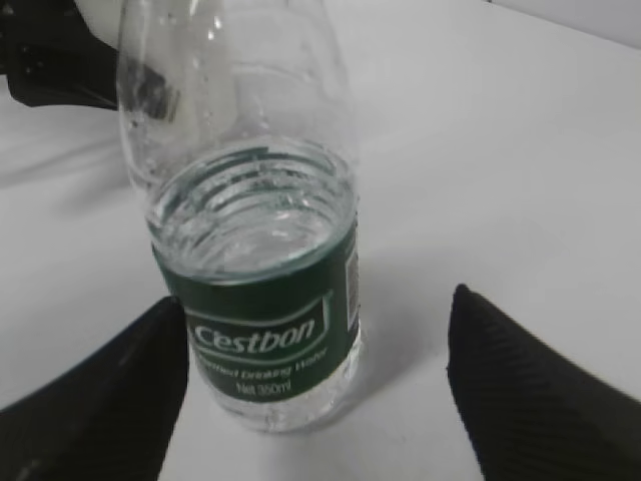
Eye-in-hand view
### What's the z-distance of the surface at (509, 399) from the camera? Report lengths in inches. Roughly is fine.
3

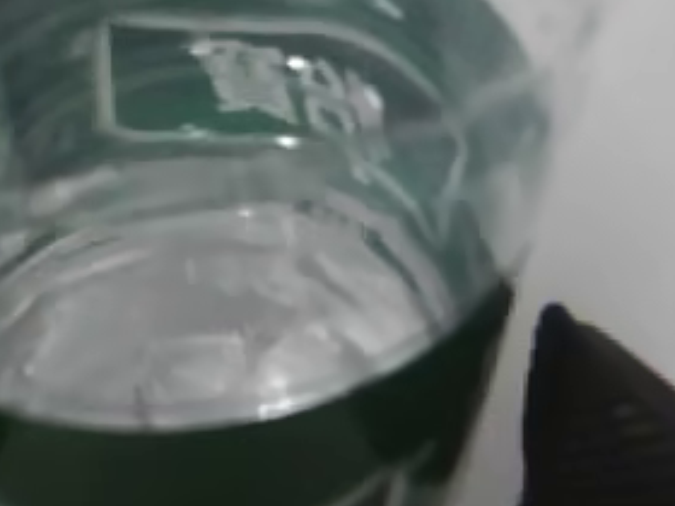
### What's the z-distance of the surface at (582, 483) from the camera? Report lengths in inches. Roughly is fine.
4

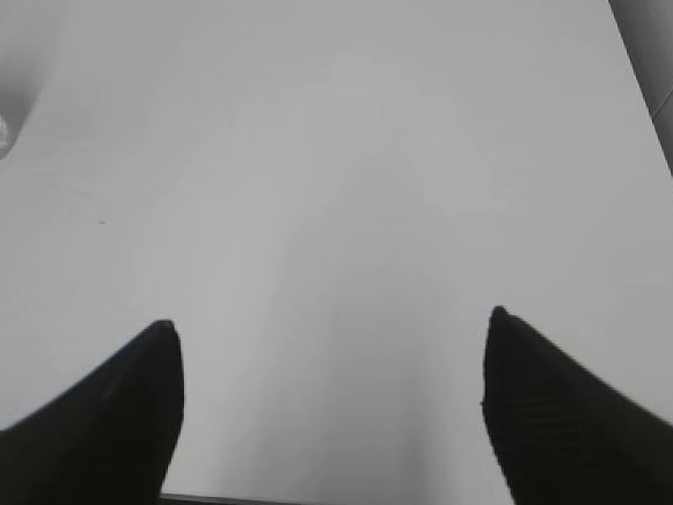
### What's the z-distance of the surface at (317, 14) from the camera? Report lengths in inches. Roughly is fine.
21

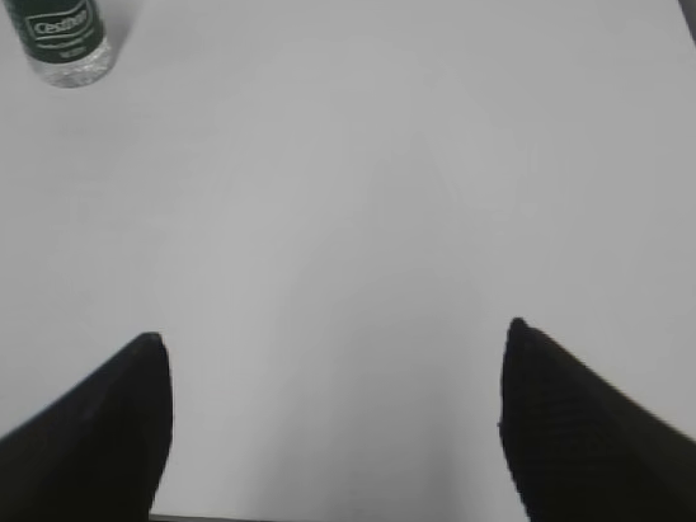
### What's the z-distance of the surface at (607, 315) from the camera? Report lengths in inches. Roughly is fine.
15

